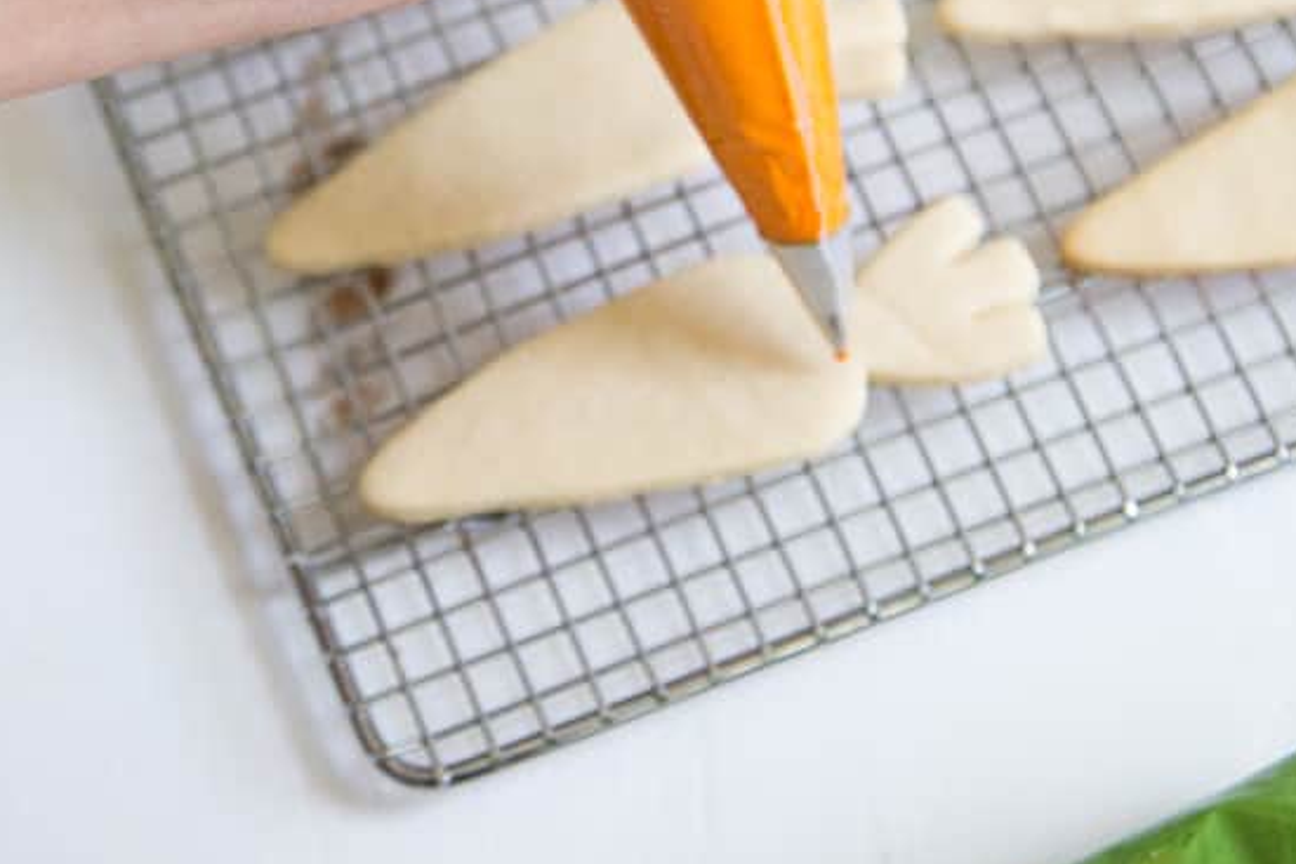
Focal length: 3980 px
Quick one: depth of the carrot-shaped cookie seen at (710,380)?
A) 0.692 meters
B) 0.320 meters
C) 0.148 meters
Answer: A)
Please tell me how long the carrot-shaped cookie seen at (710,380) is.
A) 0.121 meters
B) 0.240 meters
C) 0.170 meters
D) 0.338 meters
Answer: A)
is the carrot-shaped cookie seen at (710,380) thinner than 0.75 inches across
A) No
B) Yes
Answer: A)
